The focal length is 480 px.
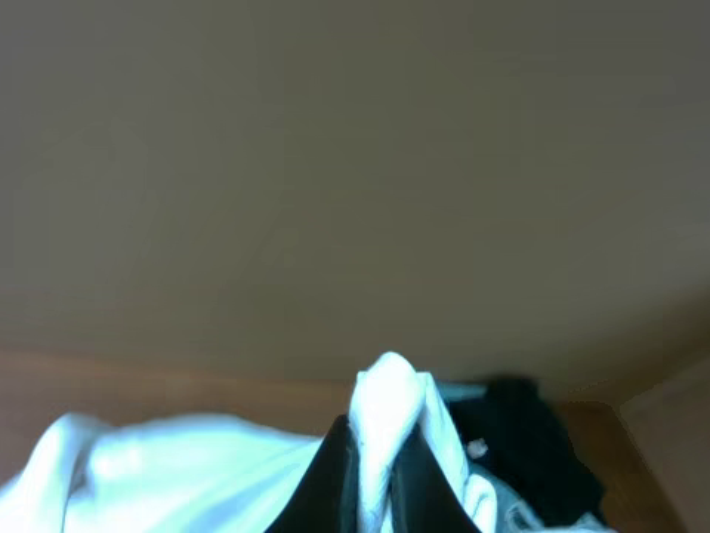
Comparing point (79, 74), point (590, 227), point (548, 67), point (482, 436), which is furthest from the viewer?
point (482, 436)

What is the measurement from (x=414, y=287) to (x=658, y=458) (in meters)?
0.705

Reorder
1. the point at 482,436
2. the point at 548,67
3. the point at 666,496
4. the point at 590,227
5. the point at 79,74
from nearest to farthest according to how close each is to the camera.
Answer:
the point at 79,74 < the point at 548,67 < the point at 590,227 < the point at 482,436 < the point at 666,496

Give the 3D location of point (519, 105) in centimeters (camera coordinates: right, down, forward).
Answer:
(15.3, -14.9, 43.7)

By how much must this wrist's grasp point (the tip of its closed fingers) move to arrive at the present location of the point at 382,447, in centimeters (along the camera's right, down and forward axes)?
(0.1, -0.4, -1.6)

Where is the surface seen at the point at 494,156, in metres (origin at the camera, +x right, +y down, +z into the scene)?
(0.141, -0.111, 0.478)

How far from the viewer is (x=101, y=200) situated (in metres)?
0.466

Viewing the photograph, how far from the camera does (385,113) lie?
431 millimetres

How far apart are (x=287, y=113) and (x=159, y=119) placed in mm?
108

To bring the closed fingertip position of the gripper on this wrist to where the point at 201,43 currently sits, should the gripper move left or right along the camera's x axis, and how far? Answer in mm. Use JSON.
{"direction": "left", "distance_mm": 121}

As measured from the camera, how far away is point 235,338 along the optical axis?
2.134ft

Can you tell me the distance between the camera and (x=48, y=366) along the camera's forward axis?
24.01 inches

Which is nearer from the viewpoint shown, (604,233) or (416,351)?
(604,233)

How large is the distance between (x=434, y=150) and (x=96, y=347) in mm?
487

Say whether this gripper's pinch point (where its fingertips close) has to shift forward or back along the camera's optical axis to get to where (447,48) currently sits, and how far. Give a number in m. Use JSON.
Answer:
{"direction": "forward", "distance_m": 0.296}

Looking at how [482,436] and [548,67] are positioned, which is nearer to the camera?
[548,67]

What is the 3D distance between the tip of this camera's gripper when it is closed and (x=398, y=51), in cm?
36.3

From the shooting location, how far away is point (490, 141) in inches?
18.24

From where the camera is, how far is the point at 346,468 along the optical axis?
0.232 feet

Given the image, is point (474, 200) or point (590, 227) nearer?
point (474, 200)

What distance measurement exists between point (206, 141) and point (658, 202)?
20.08 inches

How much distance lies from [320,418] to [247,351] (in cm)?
14.9

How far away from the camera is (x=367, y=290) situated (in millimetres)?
610

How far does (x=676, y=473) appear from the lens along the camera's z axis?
2.892 ft

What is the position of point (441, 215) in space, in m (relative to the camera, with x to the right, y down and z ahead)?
(0.096, -0.057, 0.529)

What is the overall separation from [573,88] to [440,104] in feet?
0.407

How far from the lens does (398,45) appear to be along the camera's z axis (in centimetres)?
38.6
